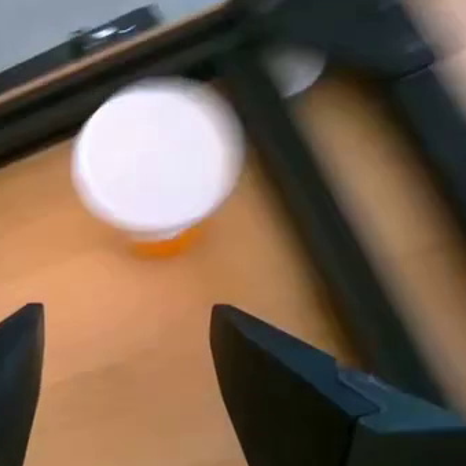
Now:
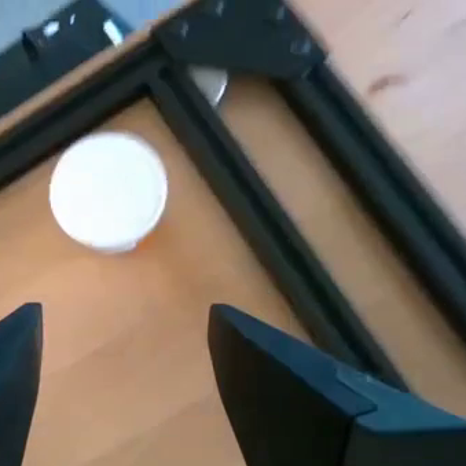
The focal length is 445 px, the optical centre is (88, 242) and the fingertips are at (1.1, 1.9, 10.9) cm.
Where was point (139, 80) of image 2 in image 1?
[211, 52]
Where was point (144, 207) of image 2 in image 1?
[198, 186]
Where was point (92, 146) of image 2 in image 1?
[143, 100]
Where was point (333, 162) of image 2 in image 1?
[433, 181]
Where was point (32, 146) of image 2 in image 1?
[66, 107]
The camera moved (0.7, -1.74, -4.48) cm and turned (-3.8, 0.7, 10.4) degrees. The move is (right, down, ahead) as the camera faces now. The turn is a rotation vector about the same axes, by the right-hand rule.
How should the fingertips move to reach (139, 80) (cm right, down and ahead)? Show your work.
In image 1: (211, 52)
Lens distortion: small
Without the rotation = (211, 52) rotated by (3.8, -0.7, -10.4) degrees = (169, -3)
Parallax in y = -3 − 80 = -83 px
Pixels from centre = -3 − 242 = -245 px
Depth = (focal length × move down − pixels from centre × move ahead) ÷ parallax = (445 × (-1.74) − (-245) × (-4.48)) ÷ (-83) = (-774.3 − 1097.6) ÷ (-83) = -1871.9 ÷ (-83) = 22.6 cm
Right of the camera = (x − centre x) × depth ÷ focal length = (139 − 88) × 22.6 ÷ 445 = 2.6 cm
Down from the camera = (y − centre y) × depth ÷ focal length = (80 − 242) × 22.6 ÷ 445 = -8.2 cm
From the fingertips = (right, down, depth) − fingertips = (2.6, -8.2, 22.6) − (1.1, 1.9, 10.9) = (1.5, -10.1, 11.7) cm
Between the fingers? no
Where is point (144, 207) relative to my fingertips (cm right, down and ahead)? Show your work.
In image 1: (198, 186)
Lens distortion: small
Without the rotation = (198, 186) rotated by (3.8, -0.7, -10.4) degrees = (179, 137)
Parallax in y = 137 − 207 = -70 px
Pixels from centre = 137 − 242 = -105 px
Depth = (focal length × move down − pixels from centre × move ahead) ÷ parallax = (445 × (-1.74) − (-105) × (-4.48)) ÷ (-70) = (-774.3 − 470.4) ÷ (-70) = -1244.7 ÷ (-70) = 17.8 cm
Right of the camera = (x − centre x) × depth ÷ focal length = (144 − 88) × 17.8 ÷ 445 = 2.2 cm
Down from the camera = (y − centre y) × depth ÷ focal length = (207 − 242) × 17.8 ÷ 445 = -1.4 cm
From the fingertips = (right, down, depth) − fingertips = (2.2, -1.4, 17.8) − (1.1, 1.9, 10.9) = (1.1, -3.3, 6.9) cm
Between the fingers? no
